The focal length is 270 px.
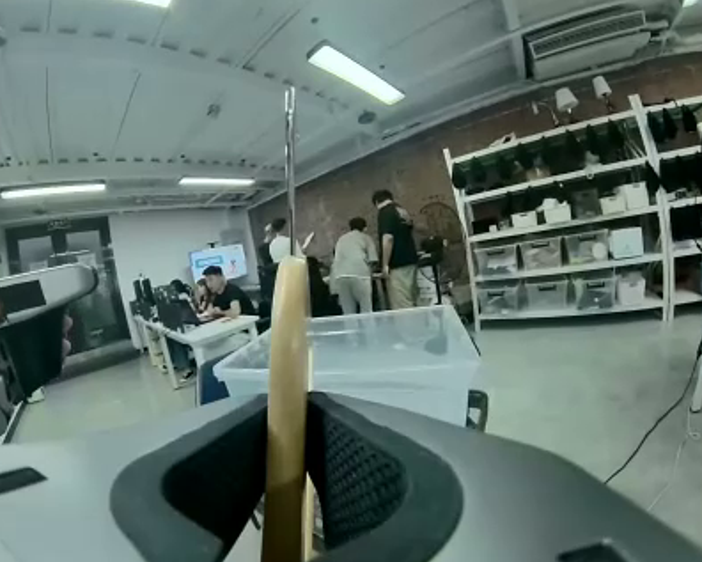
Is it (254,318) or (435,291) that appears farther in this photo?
(435,291)

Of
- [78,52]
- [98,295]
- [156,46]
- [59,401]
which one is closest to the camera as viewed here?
[78,52]

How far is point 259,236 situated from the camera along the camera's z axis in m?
5.72

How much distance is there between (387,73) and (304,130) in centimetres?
143.0

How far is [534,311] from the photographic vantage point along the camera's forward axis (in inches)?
102.82

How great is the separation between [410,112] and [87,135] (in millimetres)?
4047

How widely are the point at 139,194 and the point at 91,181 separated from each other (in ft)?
4.81

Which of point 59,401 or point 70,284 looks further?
point 59,401

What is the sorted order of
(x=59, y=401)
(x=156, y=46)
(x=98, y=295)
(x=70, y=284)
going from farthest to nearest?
(x=98, y=295)
(x=59, y=401)
(x=156, y=46)
(x=70, y=284)

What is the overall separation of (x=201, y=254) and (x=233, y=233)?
1087 mm

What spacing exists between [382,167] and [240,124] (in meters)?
2.14

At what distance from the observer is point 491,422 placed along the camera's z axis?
5.105 ft

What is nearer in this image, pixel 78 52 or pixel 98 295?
pixel 78 52

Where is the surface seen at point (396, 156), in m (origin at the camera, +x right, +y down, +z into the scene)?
(0.707, -1.795, 3.740)

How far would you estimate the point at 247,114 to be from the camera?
2570 mm

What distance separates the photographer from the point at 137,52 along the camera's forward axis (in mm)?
1075

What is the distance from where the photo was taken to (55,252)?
2978 millimetres

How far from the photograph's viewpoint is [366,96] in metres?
2.84

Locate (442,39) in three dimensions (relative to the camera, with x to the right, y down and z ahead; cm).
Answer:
(97.5, -222.4, 199.8)

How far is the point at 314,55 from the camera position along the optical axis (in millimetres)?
1480

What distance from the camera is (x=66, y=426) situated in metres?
1.61

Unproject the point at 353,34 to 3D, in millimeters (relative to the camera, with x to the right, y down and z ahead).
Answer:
(121, -2037, 1756)

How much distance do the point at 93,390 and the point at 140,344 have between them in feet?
6.09
